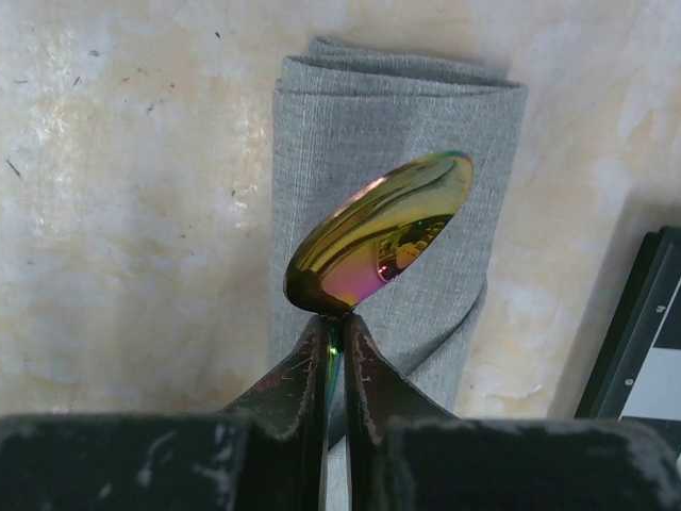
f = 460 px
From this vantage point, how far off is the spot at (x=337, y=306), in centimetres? 13.3 centimeters
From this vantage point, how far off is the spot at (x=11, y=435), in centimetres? 3.3 centimeters
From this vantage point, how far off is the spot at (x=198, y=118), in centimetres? 16.9 centimeters
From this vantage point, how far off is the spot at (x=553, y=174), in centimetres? 17.6 centimeters
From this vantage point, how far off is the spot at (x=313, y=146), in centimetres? 16.1 centimeters
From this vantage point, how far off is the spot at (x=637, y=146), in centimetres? 17.2 centimeters
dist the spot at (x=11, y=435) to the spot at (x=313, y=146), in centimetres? 13.9 centimeters
